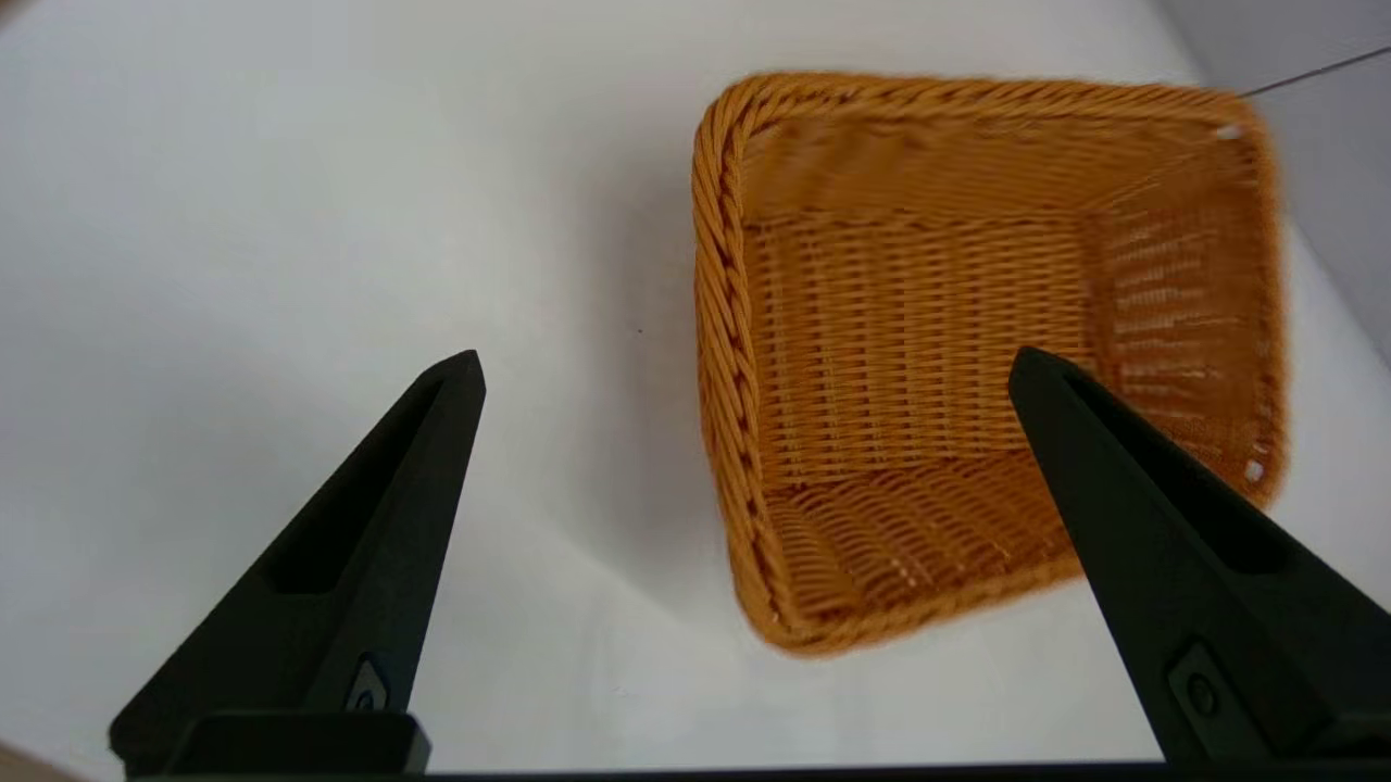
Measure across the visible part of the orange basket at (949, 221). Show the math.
Actual span ≈ 19.2 cm
Opposite edges: (981, 81), (999, 599)
Span in pixels = √((999 − 981)² + (599 − 81)²) = 518 px
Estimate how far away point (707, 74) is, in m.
0.301
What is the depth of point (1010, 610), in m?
0.384
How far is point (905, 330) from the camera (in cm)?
33.6
